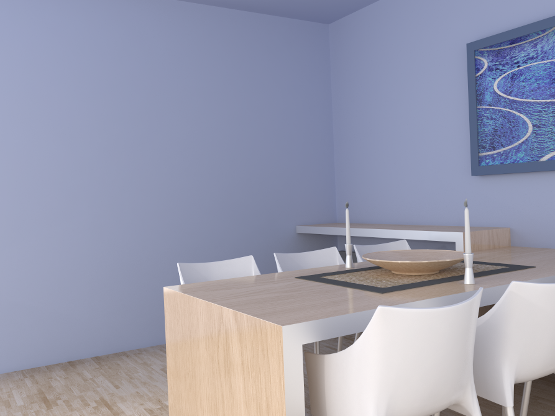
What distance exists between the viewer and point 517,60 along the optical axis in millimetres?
3450

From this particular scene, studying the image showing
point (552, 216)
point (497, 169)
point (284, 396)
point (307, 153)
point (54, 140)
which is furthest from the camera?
point (307, 153)

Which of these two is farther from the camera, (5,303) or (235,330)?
(5,303)

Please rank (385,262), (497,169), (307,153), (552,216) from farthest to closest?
(307,153), (497,169), (552,216), (385,262)

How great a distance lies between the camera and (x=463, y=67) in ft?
12.7

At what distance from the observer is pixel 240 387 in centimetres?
189

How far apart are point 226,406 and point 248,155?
2932mm

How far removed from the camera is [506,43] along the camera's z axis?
3.51m

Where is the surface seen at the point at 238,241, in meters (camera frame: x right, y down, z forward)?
(-0.32, 0.28, 4.62)

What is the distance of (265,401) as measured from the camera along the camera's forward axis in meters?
1.75

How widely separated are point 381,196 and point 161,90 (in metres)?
1.99

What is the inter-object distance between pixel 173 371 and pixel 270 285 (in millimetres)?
574

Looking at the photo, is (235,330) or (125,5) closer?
(235,330)

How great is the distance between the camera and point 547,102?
330 cm

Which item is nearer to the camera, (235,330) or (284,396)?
(284,396)

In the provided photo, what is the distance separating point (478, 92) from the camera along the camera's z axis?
12.1ft

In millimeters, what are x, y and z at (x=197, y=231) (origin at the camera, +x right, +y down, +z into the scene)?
(-640, 192, 4427)

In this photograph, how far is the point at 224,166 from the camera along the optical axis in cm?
456

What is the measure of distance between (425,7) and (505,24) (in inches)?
29.3

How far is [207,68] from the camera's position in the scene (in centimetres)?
448

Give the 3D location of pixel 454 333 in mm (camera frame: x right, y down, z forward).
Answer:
(513, 366, 1611)

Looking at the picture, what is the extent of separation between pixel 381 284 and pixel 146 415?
1.45 meters

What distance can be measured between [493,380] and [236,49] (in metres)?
3.50
